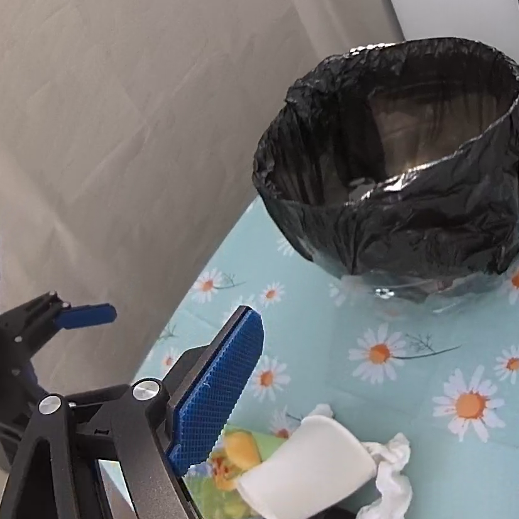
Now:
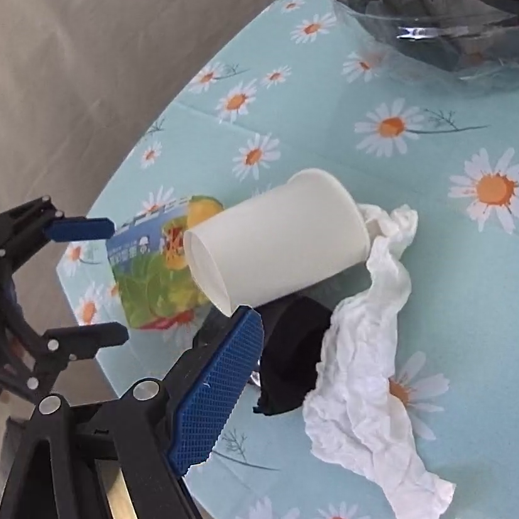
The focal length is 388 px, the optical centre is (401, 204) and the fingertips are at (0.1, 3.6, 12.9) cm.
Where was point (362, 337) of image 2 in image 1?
out of view
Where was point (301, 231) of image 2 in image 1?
[323, 472]
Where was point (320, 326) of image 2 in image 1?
out of view
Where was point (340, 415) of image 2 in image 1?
out of view
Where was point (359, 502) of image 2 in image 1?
out of view
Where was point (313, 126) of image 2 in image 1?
[313, 352]
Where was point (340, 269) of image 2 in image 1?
[356, 488]
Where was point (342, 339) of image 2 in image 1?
out of view
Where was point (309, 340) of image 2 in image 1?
out of view
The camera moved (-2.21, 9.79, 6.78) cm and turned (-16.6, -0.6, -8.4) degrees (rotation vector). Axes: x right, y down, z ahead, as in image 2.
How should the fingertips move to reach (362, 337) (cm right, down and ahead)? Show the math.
Same point in image 1: out of view, so can't triangulate
Depth by eye ≈ 20.3 cm
Right of the camera ≈ -2.1 cm
Down from the camera ≈ 7.3 cm
Offset = (right, down, depth) − fingertips = (-2.1, 7.3, 20.3) − (0.1, 3.6, 12.9) = (-2.2, 3.7, 7.4) cm
Between the fingers? no
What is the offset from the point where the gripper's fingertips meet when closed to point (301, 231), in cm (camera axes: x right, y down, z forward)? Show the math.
Same point in image 1: (323, 472)
Lens distortion: too large to triangulate
Depth by eye ≈ 20.8 cm
Right of the camera = (x − centre x) × depth / focal length = (301 − 401) × 20.8 / 388 = -5.4 cm
Down from the camera = (y − centre y) × depth / focal length = (231 − 204) × 20.8 / 388 = 1.4 cm
Offset = (right, down, depth) − fingertips = (-5.4, 1.4, 20.8) − (0.1, 3.6, 12.9) = (-5.5, -2.2, 7.9) cm
Between the fingers? no
